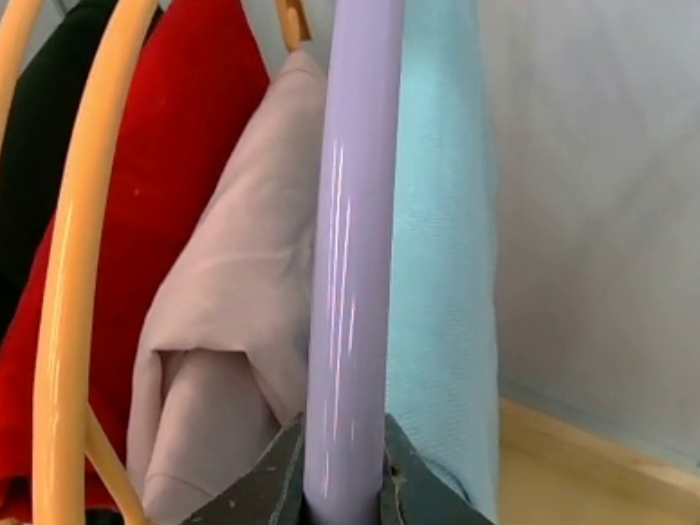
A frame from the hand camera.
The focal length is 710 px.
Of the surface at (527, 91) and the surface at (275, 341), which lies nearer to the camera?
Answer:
the surface at (275, 341)
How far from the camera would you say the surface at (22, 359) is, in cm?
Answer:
24.4 centimeters
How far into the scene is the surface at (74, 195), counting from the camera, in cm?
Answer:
17.3 centimeters
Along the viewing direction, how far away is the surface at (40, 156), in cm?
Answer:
35.1 centimeters
